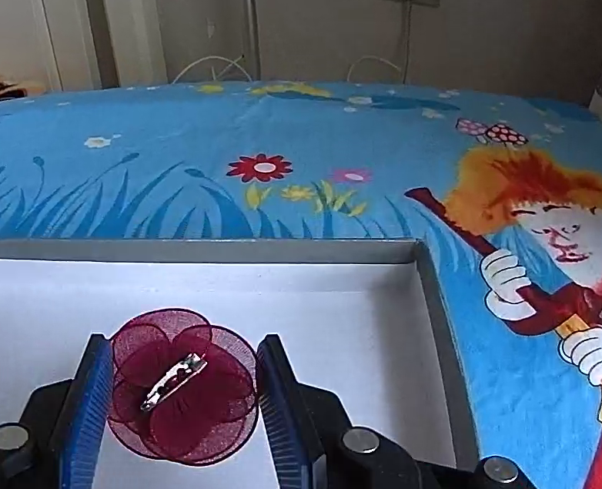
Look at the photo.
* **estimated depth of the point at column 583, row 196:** 11.8 inches
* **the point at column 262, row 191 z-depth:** 11.2 inches
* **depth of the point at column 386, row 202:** 11.1 inches
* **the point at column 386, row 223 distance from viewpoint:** 10.5 inches
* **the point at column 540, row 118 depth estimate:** 15.1 inches
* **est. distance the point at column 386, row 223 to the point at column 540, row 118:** 9.2 inches
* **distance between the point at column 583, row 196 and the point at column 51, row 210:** 14.3 inches
